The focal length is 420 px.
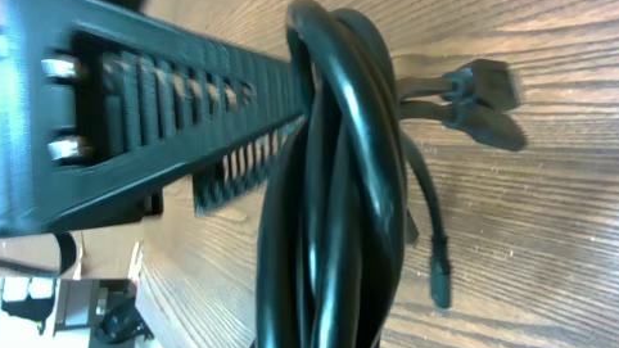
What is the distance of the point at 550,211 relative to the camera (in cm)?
21.3

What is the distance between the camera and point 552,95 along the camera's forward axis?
0.721 ft

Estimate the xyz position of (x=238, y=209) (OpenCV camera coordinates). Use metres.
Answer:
(-0.088, 0.045, 0.525)

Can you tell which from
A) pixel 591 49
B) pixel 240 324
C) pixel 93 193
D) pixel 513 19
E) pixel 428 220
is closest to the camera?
pixel 93 193

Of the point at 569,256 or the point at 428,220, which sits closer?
the point at 569,256

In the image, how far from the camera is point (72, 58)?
11.1 centimetres

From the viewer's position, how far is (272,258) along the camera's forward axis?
0.224 feet

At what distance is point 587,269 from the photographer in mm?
195

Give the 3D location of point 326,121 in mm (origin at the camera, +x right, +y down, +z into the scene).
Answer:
(3, -10, 77)

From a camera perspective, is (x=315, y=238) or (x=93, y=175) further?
(x=93, y=175)

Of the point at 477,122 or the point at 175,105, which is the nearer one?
the point at 175,105

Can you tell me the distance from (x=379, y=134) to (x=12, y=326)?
4198mm

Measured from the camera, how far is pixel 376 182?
6.8 centimetres

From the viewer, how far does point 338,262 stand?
2.55 inches

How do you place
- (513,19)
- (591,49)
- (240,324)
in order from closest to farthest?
(591,49) < (513,19) < (240,324)

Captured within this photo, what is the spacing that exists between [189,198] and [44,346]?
11.948ft

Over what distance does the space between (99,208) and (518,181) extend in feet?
0.69

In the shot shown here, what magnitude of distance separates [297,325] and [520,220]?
0.658 feet

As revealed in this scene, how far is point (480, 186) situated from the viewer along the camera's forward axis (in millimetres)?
249

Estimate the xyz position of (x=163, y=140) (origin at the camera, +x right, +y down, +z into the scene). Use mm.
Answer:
(-39, -9, 112)

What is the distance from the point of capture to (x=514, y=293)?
0.22 metres

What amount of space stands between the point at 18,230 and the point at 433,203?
0.761 ft

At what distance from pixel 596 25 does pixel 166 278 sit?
703 millimetres
